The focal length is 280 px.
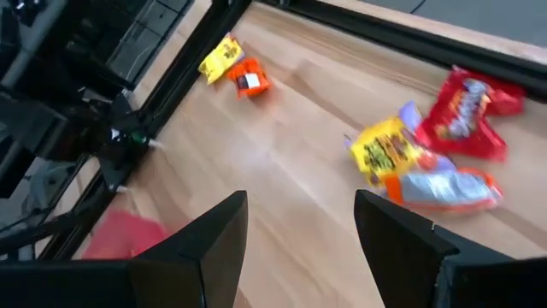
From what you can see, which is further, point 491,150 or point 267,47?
point 267,47

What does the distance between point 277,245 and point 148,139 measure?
12.76 inches

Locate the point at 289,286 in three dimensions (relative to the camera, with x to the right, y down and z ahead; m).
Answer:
(0.011, 0.138, 0.288)

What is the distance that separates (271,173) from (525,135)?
245 millimetres

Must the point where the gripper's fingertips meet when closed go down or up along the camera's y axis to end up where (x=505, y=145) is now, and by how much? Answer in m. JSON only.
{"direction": "up", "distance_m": 0.025}

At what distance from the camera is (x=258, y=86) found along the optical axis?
382 mm

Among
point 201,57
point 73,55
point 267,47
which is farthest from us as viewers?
point 73,55

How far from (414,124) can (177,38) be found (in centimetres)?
51.6

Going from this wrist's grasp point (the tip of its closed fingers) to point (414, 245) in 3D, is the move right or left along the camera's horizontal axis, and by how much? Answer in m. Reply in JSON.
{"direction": "right", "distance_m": 0.022}

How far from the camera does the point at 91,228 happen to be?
1.757ft

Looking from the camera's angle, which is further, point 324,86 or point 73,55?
point 73,55

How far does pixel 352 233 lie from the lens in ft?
0.885

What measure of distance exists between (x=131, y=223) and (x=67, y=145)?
15.7cm

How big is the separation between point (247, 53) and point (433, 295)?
439 mm

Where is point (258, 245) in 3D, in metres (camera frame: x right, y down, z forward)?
(-0.024, 0.106, 0.323)

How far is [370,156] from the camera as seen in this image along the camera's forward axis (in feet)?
0.879

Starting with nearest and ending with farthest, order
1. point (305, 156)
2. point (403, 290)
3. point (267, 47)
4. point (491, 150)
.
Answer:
point (403, 290) → point (491, 150) → point (305, 156) → point (267, 47)

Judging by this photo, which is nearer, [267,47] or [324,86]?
[324,86]

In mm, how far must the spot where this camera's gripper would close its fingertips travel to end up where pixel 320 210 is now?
194

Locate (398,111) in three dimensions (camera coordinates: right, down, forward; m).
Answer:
(0.119, -0.042, 0.276)

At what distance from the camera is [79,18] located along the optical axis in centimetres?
73.0

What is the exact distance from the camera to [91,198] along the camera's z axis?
0.526 metres

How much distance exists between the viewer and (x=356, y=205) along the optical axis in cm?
10.4

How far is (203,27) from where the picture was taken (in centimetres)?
51.7

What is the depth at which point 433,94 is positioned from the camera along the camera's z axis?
0.880 ft

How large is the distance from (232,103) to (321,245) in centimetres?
25.0

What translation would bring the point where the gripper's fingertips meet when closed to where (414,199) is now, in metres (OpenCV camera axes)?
(0.103, 0.020, 0.122)
